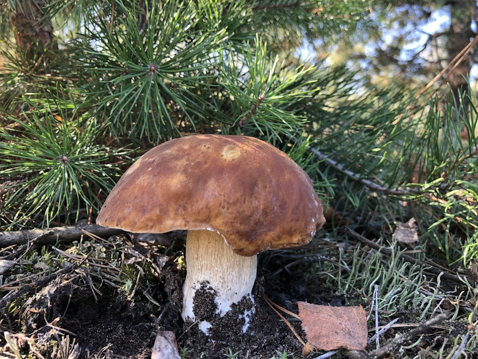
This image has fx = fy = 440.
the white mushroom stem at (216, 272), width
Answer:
Approx. 5.2cm
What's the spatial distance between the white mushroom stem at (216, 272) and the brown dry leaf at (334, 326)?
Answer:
Approx. 8.0cm
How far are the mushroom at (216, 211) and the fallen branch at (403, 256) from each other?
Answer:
Approx. 17.1cm
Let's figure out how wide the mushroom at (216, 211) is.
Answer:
Approx. 12.0cm
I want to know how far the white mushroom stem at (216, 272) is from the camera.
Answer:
Approx. 28.1cm
